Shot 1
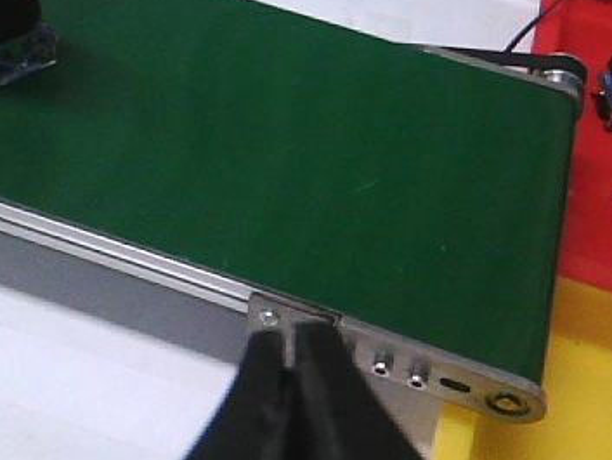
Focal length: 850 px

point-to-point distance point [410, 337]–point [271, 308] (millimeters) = 52
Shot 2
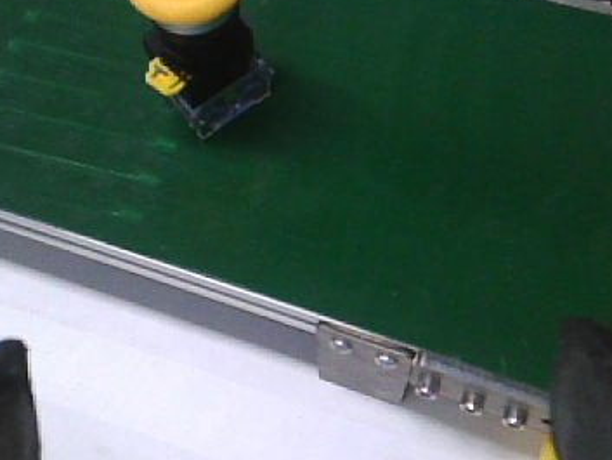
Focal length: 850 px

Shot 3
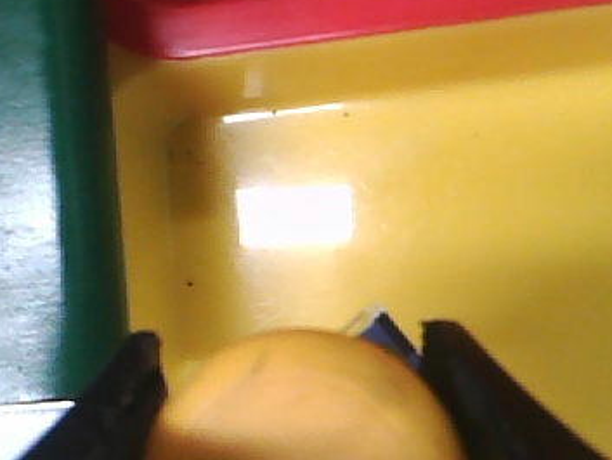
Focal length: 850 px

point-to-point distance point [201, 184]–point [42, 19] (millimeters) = 77
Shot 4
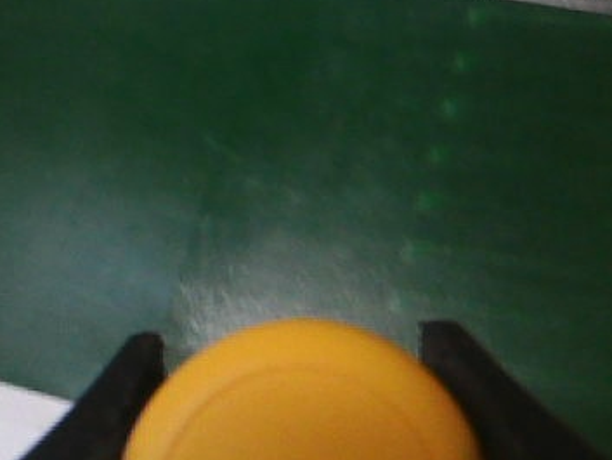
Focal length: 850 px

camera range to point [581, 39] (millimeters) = 243
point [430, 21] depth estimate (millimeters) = 250
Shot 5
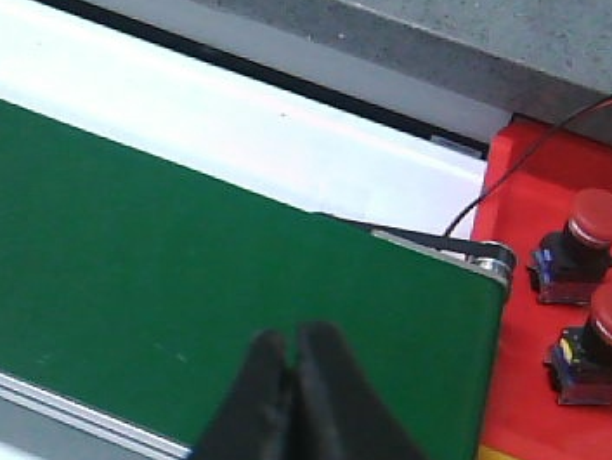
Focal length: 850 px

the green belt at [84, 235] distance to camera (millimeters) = 431
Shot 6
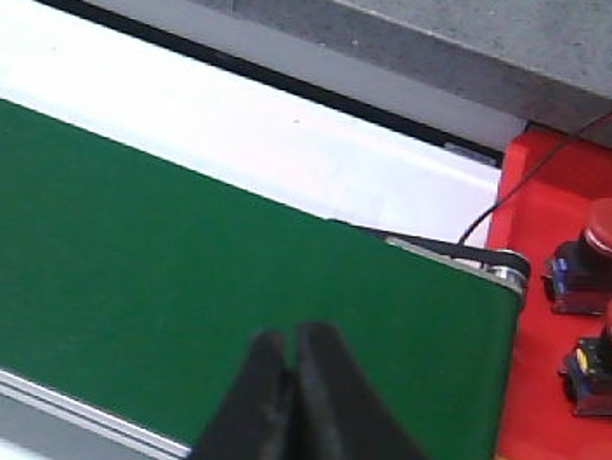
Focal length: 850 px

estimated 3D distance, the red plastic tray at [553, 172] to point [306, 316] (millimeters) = 261
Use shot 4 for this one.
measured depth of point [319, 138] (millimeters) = 247
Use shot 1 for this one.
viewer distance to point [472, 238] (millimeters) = 346
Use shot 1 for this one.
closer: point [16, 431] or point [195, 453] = point [195, 453]
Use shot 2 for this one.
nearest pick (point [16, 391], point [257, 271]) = point [16, 391]
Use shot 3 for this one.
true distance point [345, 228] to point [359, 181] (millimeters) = 14
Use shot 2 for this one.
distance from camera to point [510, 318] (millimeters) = 283
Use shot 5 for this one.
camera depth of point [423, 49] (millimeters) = 559
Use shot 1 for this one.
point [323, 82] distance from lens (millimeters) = 381
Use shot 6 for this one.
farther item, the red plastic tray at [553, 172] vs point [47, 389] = red plastic tray at [553, 172]
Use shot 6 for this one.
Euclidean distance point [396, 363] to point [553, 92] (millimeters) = 232
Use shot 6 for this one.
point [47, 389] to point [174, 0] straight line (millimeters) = 325
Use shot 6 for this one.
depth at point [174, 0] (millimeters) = 605
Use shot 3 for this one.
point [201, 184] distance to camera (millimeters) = 249
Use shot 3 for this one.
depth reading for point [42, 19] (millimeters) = 185
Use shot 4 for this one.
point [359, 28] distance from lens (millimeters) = 252
